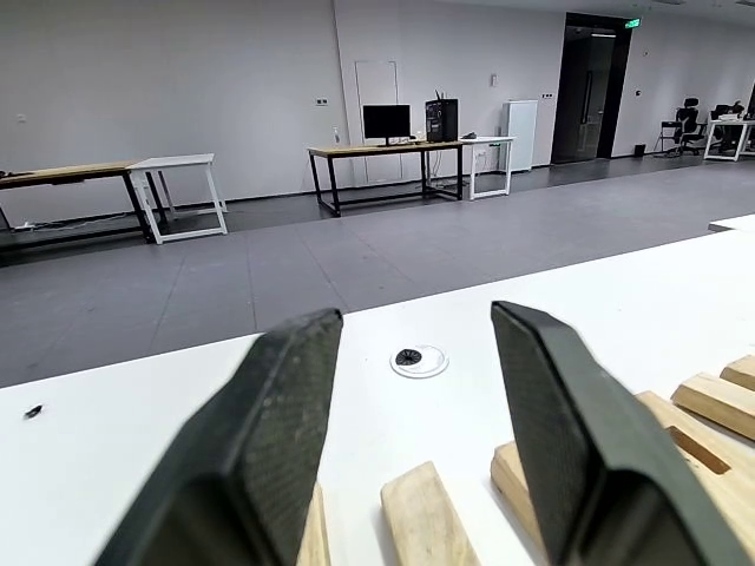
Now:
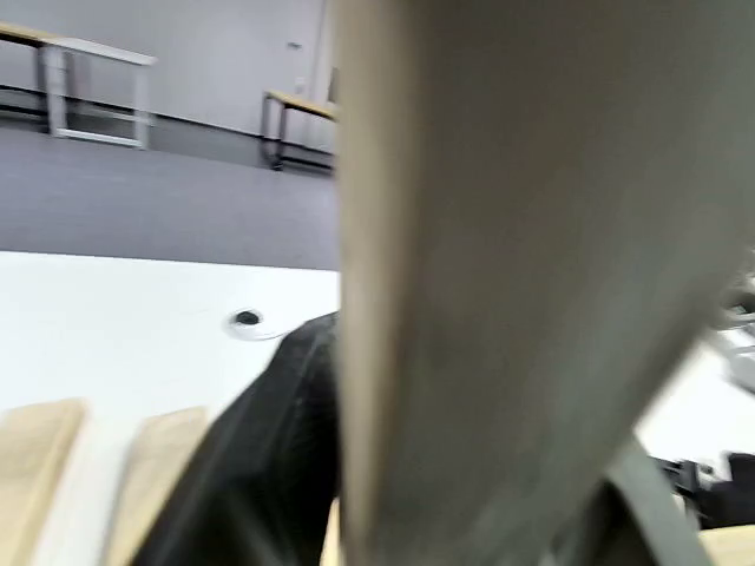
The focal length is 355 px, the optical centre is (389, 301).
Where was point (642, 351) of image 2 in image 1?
out of view
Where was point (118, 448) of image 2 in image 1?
[371, 524]
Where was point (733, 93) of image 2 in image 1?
out of view
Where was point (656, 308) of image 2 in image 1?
out of view
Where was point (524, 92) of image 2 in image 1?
out of view
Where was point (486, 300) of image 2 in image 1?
out of view
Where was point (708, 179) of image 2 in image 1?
out of view
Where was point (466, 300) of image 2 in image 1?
out of view
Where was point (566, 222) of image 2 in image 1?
out of view
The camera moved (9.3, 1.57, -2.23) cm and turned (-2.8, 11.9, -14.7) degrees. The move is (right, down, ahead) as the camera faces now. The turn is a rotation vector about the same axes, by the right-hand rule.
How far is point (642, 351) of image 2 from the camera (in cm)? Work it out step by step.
Same point in image 1: out of view, so can't triangulate
Depth ≈ 5.3 cm
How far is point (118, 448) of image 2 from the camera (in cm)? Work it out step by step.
Same point in image 1: (371, 524)
Lens distortion: small
With the camera's turn undone = (371, 524) rotated by (2.8, -11.9, 14.7) degrees = (242, 489)
Disparity in x = 242 - 118 = 124 px
Pixels from centre = 242 - 389 = -147 px
Depth = (focal length × move right - pixels from centre × move ahead) / disparity = (355 × 9.3 - (-147) × (-2.23)) / 124 = (3301.5 - 327.81) / 124 = 2973.69 / 124 = 24.0 cm
